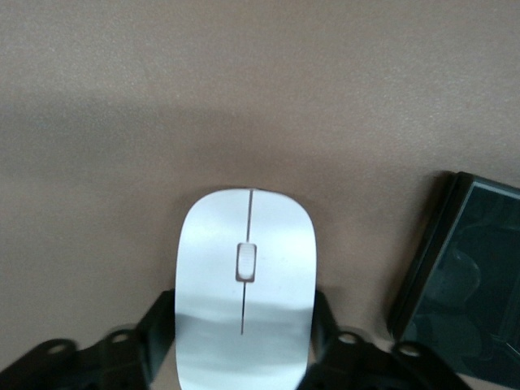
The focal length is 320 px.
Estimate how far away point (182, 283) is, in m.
0.131
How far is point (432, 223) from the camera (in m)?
0.136
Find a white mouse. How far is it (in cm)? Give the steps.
Pixel: (246, 276)
Opposite edges: (175, 289), (314, 289)
Span in the image = 314 - 175 = 139 px
True span ≈ 5.8 cm
Depth = focal length * true span / span in the image = 320 * 5.8 / 139 = 13.4 cm
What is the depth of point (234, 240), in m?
0.129
